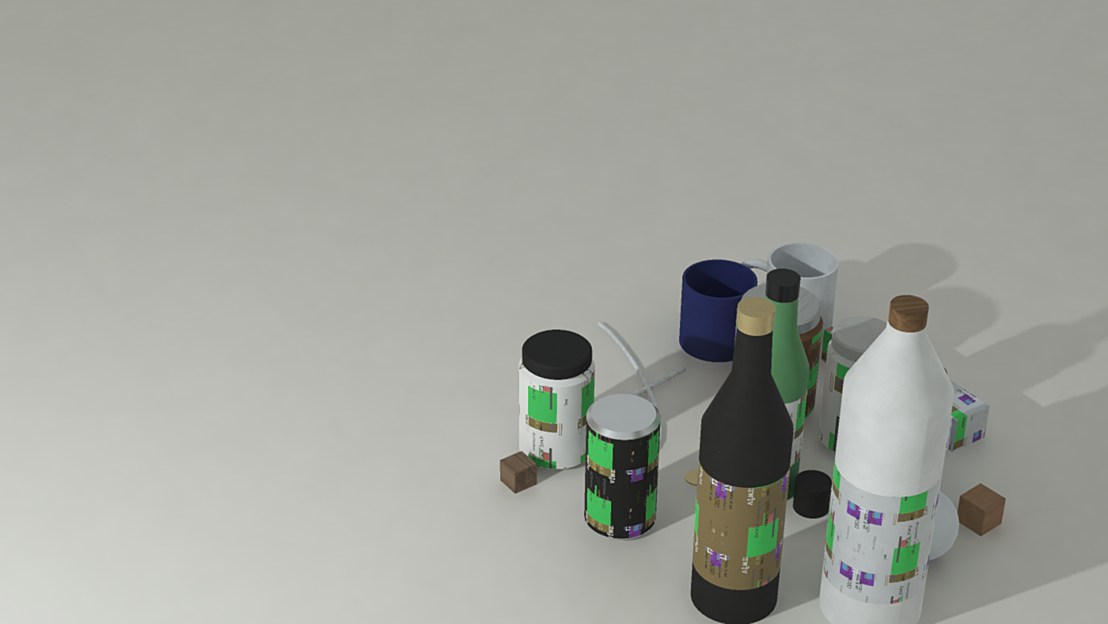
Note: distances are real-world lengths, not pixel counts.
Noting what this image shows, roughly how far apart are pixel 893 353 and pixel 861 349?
271 millimetres

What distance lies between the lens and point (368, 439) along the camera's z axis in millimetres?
1832

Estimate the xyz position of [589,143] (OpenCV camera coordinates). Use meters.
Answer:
(0.044, -0.210, 2.346)

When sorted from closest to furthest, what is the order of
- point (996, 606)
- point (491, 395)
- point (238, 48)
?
point (996, 606) → point (491, 395) → point (238, 48)

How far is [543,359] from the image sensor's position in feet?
5.70

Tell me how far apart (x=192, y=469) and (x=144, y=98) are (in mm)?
802

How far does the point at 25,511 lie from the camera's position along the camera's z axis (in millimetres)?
1736

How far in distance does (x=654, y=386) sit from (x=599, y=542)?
24.7 cm

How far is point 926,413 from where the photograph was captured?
1.48 meters

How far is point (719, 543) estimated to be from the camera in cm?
157.2

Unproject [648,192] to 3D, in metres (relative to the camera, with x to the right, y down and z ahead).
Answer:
(0.113, -0.142, 2.243)

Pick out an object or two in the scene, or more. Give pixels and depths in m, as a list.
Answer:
- cap [812,494]: 1.720 m
- bottle [742,481]: 1.529 m

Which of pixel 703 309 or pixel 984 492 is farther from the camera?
pixel 703 309

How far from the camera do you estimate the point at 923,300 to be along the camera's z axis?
4.834 ft

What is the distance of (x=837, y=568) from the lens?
158.4 cm

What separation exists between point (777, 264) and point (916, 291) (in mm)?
184

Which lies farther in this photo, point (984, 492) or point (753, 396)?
point (984, 492)

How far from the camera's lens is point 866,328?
177.3 centimetres
